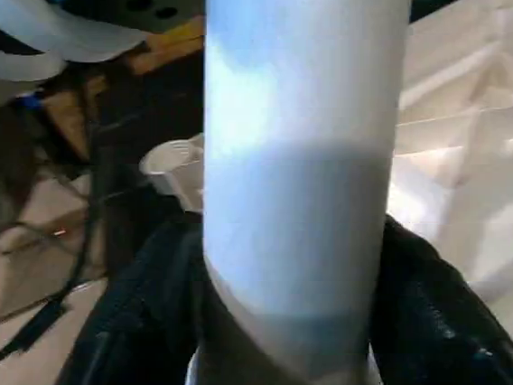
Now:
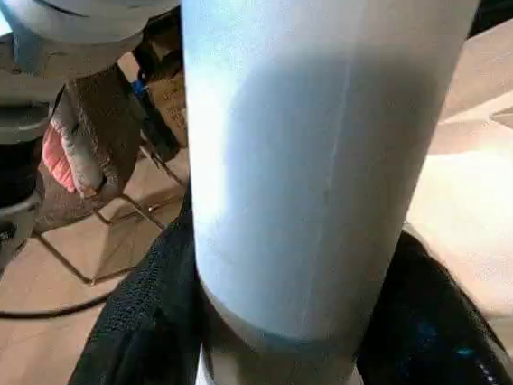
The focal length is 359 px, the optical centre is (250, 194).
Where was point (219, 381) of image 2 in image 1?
out of view
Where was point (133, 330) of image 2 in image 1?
on the gripper
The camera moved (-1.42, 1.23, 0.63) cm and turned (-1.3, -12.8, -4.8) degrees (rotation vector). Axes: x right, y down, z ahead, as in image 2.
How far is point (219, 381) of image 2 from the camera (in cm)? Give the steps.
In image 1: out of view, so can't triangulate
Estimated depth ≈ 9.0 cm
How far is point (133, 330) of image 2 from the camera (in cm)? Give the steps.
In image 1: it moves with the camera, so can't triangulate
Estimated depth ≈ 6.4 cm
